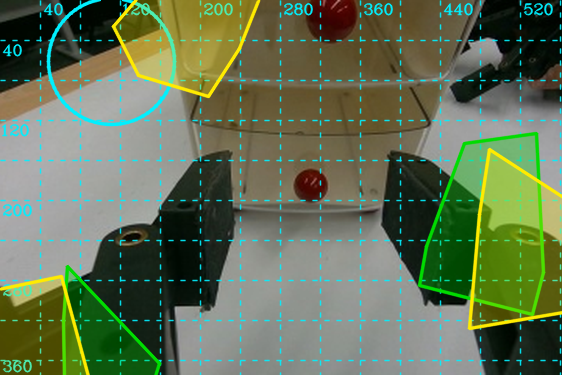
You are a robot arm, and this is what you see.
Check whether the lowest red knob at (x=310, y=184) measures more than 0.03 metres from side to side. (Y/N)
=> N
